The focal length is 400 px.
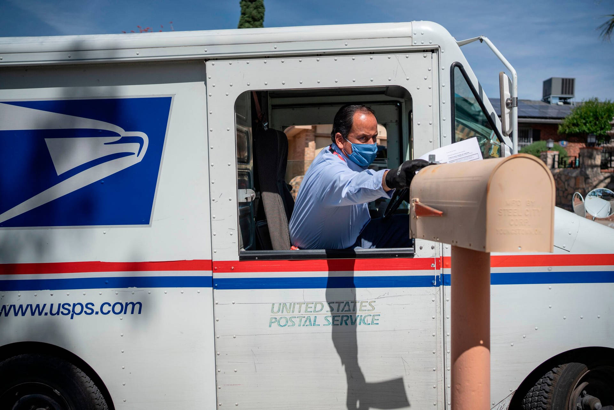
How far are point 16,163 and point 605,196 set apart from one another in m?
3.85

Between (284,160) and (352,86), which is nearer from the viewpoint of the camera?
(352,86)

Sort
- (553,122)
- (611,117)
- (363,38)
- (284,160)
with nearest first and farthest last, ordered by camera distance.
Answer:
(363,38) → (284,160) → (611,117) → (553,122)

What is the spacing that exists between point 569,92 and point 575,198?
129 ft

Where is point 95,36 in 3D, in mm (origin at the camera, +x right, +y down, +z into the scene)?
(-1120, -887, 2125)

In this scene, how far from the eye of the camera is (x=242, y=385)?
214 cm

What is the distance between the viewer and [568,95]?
34781mm

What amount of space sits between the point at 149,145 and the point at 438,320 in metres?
1.79

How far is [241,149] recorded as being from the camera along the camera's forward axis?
7.68 ft

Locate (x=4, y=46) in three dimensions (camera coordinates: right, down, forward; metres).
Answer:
(-1.59, -0.83, 2.11)

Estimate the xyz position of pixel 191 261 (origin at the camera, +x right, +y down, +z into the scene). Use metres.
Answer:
(-0.61, 0.30, 2.14)

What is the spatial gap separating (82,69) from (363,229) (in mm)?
1898

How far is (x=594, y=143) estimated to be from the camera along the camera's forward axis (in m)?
19.5

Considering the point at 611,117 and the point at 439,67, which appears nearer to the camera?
the point at 439,67

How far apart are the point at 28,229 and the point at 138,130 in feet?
2.61

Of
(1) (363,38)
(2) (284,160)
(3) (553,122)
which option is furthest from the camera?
(3) (553,122)

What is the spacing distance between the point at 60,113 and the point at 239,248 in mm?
1197

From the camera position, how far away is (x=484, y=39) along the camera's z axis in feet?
7.38

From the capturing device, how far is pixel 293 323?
83.6 inches

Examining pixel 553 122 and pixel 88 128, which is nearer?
pixel 88 128

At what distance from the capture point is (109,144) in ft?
7.05

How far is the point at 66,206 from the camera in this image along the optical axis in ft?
7.07

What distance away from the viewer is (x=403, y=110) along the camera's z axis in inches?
128
